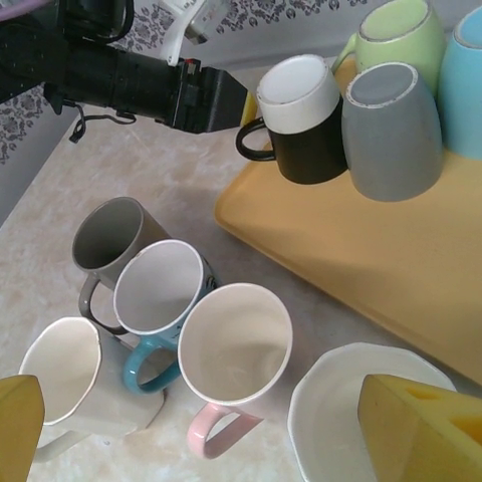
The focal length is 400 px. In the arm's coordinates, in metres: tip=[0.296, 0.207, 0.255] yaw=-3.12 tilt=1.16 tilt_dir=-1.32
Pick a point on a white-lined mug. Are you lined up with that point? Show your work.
White-lined mug: pixel (331, 413)
Where the gripper would land if it went straight down: (336, 471)
Gap right in the picture ~ 0.004 m
Gap up in the picture ~ 0.029 m
Picture right, in the arm's axes = (cos(yaw), sin(yaw)) = (cos(-3.12), sin(-3.12)) = (-1.000, -0.022)
Picture up, in the arm's axes = (-sin(yaw), cos(yaw)) = (0.022, -1.000)
Move = gap right * picture right + gap up * picture up = 0.004 * (-1.000, -0.022) + 0.029 * (0.022, -1.000) = (-0.003, -0.029) m
Target = tip + move = (0.296, 0.207) + (-0.003, -0.029) = (0.293, 0.178) m
Distance to move = sqrt((-0.003)**2 + (-0.029)**2) = 0.029 m
Lined up (within 0.02 m)? 0.029 >= 0.02, so no
